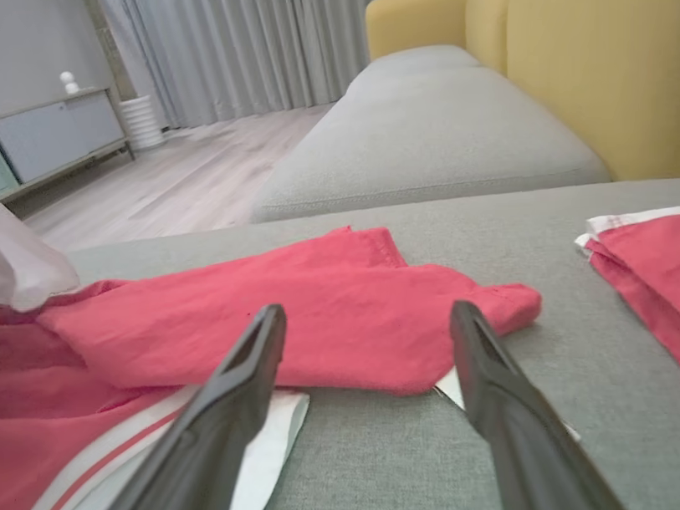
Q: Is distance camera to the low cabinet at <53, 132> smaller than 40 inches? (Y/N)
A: N
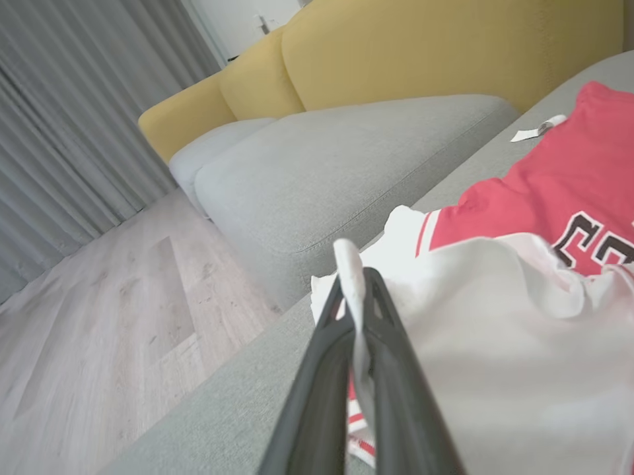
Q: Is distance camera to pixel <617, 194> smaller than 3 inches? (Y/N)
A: N
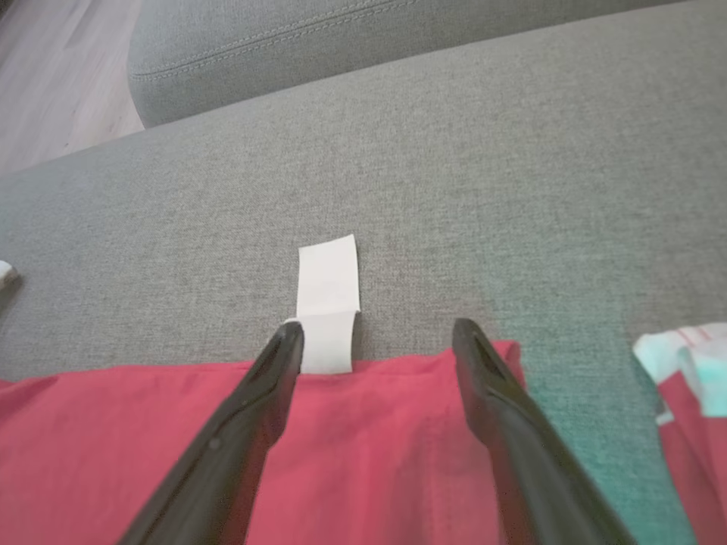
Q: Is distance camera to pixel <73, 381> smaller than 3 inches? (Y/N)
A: N
